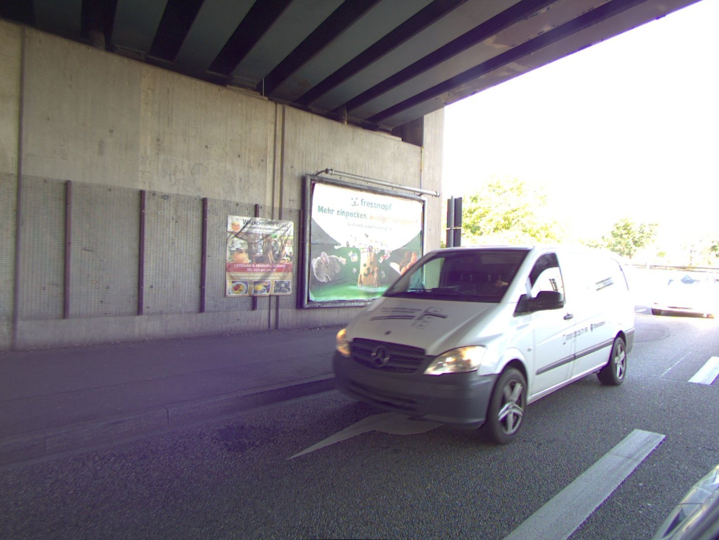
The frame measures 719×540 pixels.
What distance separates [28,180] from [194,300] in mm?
3006

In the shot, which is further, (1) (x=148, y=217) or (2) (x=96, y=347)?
(1) (x=148, y=217)

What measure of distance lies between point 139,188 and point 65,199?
1086 mm

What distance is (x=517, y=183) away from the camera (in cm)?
6144

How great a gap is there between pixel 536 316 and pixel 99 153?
6672 mm

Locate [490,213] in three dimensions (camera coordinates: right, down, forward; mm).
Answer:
(17760, -7420, 60887)

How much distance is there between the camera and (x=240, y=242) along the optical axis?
8.49m

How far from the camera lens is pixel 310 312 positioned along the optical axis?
31.5ft

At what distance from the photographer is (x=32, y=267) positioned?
634 centimetres

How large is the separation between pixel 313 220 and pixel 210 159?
2.44m

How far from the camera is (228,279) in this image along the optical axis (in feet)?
27.4

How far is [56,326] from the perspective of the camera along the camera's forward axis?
21.5ft

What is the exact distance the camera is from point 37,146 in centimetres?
634

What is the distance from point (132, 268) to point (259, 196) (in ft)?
8.80

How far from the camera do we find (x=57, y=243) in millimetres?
6527

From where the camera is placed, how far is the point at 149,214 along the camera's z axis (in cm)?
740

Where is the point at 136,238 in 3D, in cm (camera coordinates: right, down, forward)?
(-367, -50, 725)

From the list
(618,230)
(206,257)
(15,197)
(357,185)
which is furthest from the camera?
(618,230)

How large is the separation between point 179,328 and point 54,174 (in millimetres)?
2998

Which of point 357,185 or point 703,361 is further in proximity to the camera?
point 357,185

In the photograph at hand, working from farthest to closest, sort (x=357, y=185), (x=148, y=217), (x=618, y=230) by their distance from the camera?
(x=618, y=230), (x=357, y=185), (x=148, y=217)

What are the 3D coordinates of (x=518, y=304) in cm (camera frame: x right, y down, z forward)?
(153, 32, 434)
